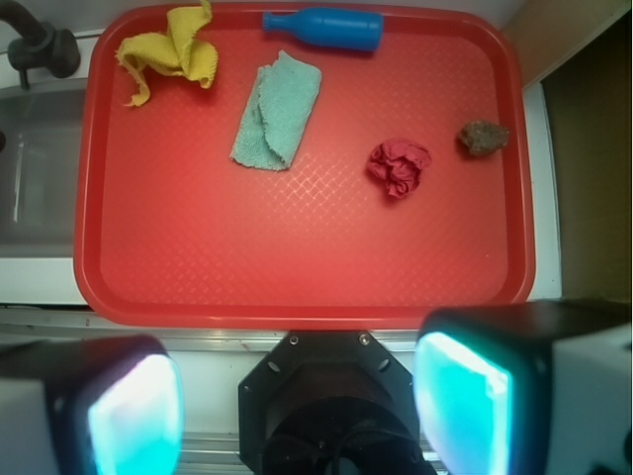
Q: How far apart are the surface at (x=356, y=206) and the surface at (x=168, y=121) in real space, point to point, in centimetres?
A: 19 centimetres
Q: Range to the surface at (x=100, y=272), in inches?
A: 11 inches
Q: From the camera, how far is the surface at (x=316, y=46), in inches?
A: 12 inches
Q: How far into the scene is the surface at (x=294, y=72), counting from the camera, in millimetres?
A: 292 millimetres
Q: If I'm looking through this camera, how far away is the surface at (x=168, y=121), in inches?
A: 12 inches
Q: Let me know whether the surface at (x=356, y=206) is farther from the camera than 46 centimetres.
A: No
